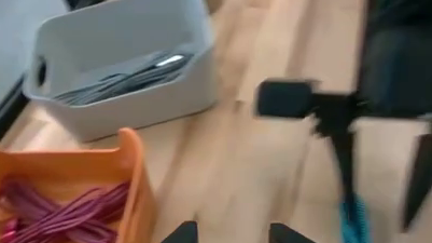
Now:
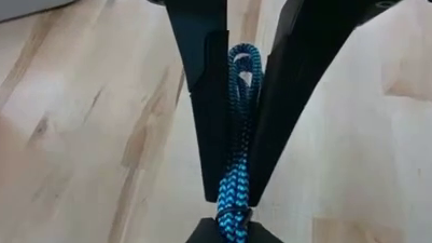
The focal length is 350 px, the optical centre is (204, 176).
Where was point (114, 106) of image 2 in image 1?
[246, 208]
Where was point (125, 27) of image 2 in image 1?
[250, 135]
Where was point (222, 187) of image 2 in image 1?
moved
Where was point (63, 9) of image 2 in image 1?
[199, 114]
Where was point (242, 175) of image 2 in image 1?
moved
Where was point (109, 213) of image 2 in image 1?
out of view
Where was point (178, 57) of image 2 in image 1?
[292, 167]
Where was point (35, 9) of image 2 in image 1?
[181, 113]
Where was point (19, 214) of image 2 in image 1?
out of view
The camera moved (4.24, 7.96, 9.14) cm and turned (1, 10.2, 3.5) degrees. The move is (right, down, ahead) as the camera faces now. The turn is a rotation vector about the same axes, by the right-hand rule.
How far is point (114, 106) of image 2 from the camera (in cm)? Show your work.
Match in image 1: (246, 208)
Lens distortion: small
Corrected for the turn = (246, 208) rotated by (-1, -10.2, -3.5) degrees = (186, 213)
Parallax in y = 213 - 106 = 107 px
Pixels from centre = 213 - 176 = 37 px
Depth = (focal length * move down - pixels from centre * move ahead) / parallax = (350 * 7.96 - 37 * 9.14) / 107 = (2786 - 338.18) / 107 = 2447.82 / 107 = 22.9 cm
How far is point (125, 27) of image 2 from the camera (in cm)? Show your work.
Match in image 1: (250, 135)
Lens distortion: small
Corrected for the turn = (250, 135) rotated by (-1, -10.2, -3.5) degrees = (185, 141)
Parallax in y = 141 - 27 = 114 px
Pixels from centre = 141 - 176 = -35 px
Depth = (focal length * move down - pixels from centre * move ahead) / parallax = (350 * 7.96 - (-35) * 9.14) / 114 = (2786 - (-319.9)) / 114 = 3105.9 / 114 = 27.2 cm
